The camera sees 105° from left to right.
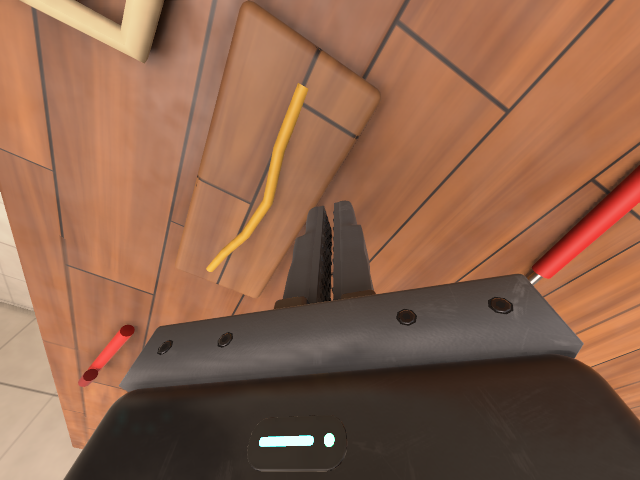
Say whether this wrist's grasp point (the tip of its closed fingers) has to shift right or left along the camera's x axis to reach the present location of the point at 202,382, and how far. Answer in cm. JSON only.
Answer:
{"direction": "left", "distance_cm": 3.9}

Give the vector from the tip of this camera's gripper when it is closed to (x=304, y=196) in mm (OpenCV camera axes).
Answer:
(-20, -19, 31)

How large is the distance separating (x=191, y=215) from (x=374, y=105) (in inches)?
6.31

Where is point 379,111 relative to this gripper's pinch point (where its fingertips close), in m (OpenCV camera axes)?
(0.031, -0.069, 0.005)

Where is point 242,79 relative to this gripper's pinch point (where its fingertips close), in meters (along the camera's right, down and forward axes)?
(-0.053, -0.079, -0.012)

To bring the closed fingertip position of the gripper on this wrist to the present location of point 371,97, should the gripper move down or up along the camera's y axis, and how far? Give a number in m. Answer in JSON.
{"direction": "up", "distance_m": 0.070}

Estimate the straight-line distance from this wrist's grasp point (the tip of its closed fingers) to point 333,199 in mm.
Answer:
48

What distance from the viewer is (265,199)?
18.2 centimetres

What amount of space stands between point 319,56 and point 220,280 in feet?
0.674

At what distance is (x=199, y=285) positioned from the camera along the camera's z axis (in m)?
0.269

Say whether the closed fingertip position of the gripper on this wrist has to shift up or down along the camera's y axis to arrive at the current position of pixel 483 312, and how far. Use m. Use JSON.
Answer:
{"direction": "down", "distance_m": 0.031}

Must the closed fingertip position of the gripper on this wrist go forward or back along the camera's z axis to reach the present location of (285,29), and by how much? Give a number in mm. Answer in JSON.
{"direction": "back", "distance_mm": 25}

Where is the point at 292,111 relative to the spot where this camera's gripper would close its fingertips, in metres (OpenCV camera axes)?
(-0.025, -0.064, -0.006)

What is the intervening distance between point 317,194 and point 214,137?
79 mm

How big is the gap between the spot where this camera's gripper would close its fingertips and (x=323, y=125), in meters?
0.058

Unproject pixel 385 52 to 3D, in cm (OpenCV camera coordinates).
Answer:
(3.8, -10.8, 14.1)

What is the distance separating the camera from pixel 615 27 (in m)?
0.129

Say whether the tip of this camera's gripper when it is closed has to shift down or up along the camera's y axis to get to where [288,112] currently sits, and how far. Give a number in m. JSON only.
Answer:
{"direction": "up", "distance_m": 0.064}

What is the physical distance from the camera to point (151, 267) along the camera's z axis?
0.256 metres

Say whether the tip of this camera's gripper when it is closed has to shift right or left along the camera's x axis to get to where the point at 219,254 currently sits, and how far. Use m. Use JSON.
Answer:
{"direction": "left", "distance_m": 0.099}
